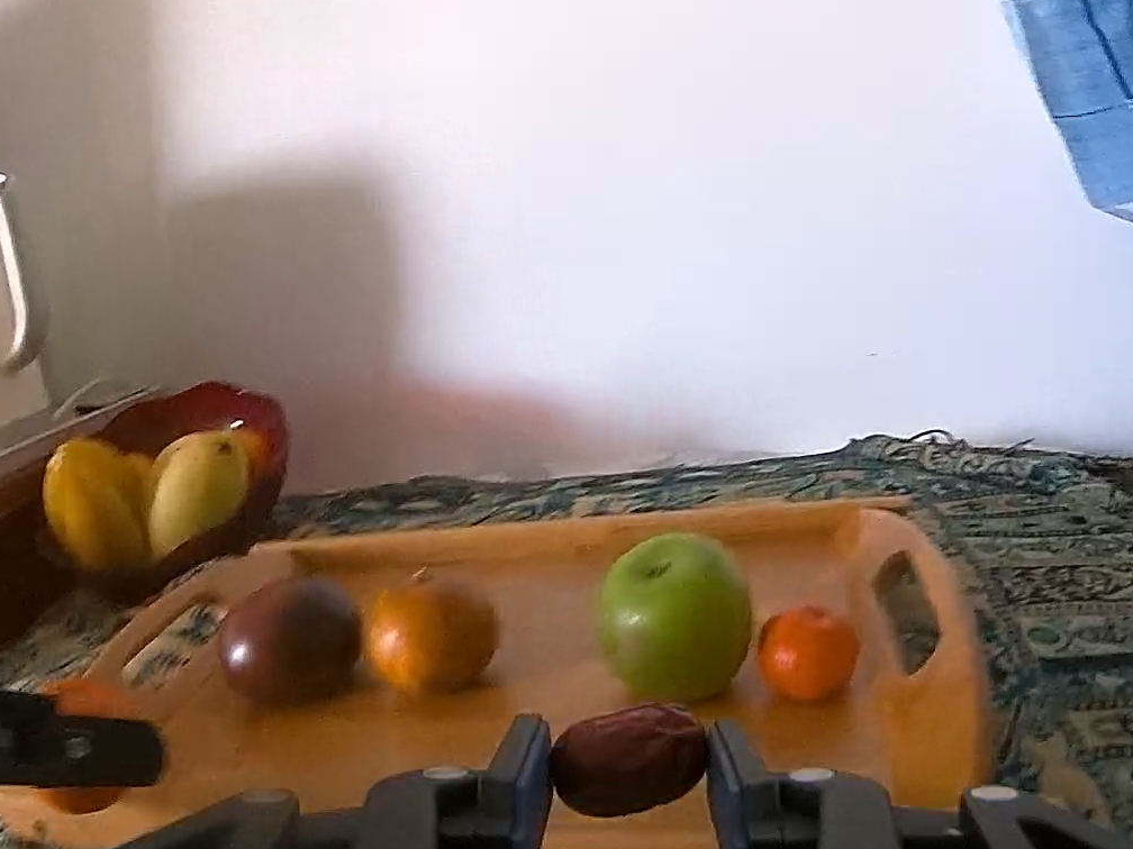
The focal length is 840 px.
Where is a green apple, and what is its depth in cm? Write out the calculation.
Location: (673, 604)
Endpoints: (598, 617), (751, 617)
Apparent size = 751 - 598 = 153 px
True size ~ 5.4 cm
Depth = focal length * true size / apparent size = 840 * 5.4 / 153 = 29.6 cm
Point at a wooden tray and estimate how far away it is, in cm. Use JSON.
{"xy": [917, 731], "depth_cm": 25.6}
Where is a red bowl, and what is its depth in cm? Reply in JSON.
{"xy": [155, 422], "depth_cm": 63.3}
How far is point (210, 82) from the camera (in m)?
0.66
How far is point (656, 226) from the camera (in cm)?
66.7
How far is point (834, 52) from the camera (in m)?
0.59
